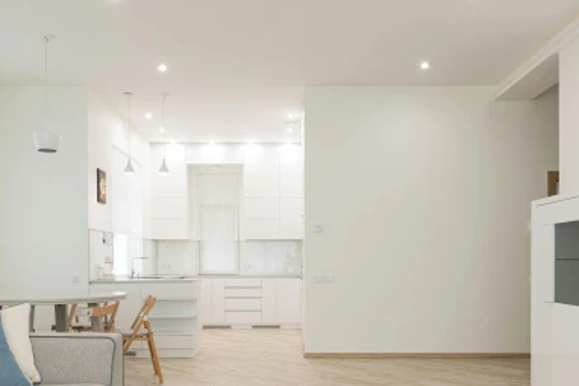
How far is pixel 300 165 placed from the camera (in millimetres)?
9125

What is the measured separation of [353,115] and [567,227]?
2828 mm

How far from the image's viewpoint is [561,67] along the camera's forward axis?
5.22 metres

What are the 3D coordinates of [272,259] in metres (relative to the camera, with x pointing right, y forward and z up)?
(-0.36, 9.48, -1.22)

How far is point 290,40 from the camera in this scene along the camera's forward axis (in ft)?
16.7

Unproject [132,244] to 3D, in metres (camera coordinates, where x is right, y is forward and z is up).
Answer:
(-2.46, 7.96, -0.80)

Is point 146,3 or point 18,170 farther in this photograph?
point 18,170

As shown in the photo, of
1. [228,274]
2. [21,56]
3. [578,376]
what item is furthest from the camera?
[228,274]

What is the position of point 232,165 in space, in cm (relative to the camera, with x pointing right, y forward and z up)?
(-107, 960, 45)

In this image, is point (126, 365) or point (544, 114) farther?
point (544, 114)

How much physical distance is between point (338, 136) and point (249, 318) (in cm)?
378

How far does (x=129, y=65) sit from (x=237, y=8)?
1581mm

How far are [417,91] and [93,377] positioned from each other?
5.09 m

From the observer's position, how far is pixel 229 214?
376 inches

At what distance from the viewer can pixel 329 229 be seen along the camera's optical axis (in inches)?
244

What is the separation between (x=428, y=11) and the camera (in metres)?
4.72

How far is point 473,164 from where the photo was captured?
6456 millimetres

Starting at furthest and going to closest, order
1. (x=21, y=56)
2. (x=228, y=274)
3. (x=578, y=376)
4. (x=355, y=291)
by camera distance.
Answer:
(x=228, y=274) → (x=355, y=291) → (x=21, y=56) → (x=578, y=376)

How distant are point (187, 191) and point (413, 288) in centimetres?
446

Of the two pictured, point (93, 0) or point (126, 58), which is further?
point (126, 58)

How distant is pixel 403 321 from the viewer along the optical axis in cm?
615

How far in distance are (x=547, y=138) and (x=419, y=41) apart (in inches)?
88.3

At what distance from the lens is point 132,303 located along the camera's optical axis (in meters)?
5.93
